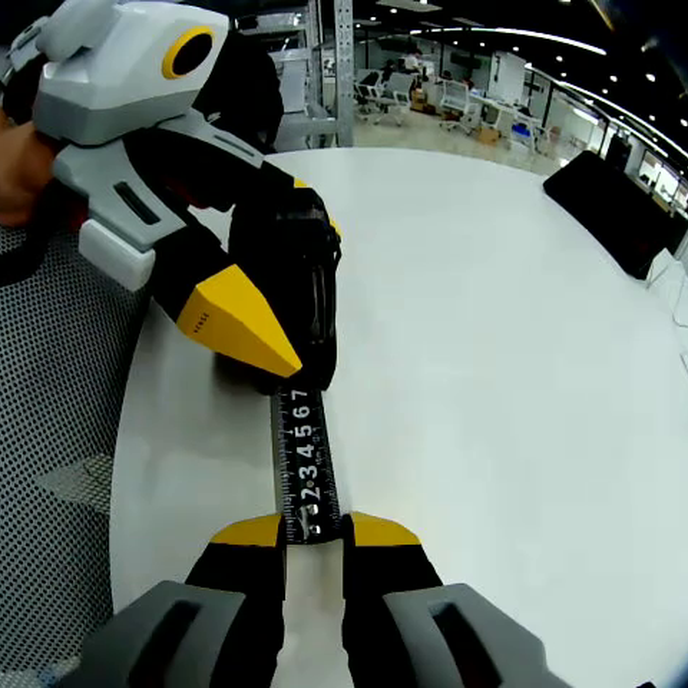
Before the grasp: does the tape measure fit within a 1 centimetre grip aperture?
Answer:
Nope.
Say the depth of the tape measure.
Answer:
It's 11.0 centimetres away.
